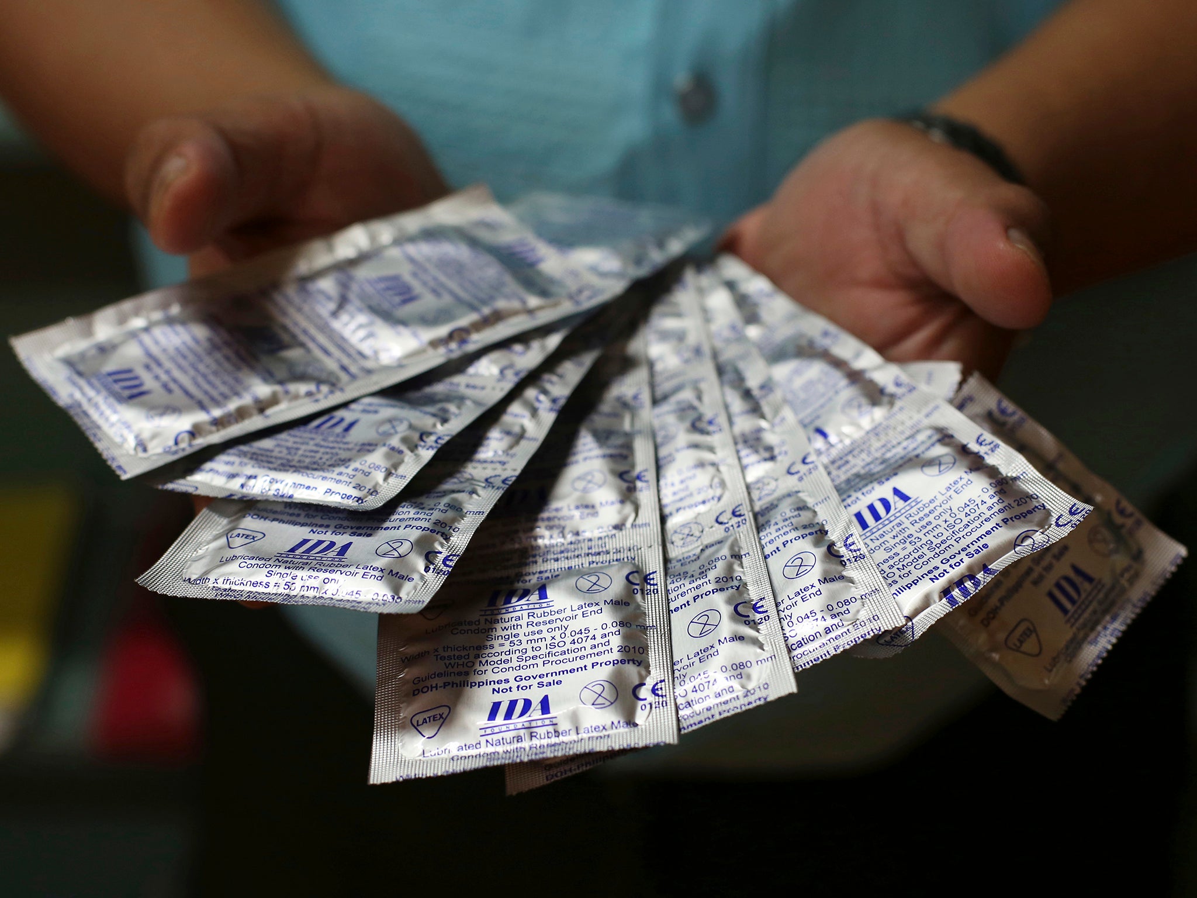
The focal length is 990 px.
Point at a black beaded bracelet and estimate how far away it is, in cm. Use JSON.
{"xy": [964, 140], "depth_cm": 26.0}
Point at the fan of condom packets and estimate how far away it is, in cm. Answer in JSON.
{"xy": [591, 482], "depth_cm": 21.6}
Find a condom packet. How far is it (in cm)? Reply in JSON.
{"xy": [314, 326], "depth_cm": 24.7}
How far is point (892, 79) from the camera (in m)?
0.31
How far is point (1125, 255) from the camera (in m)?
0.29
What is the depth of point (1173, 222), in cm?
28.4
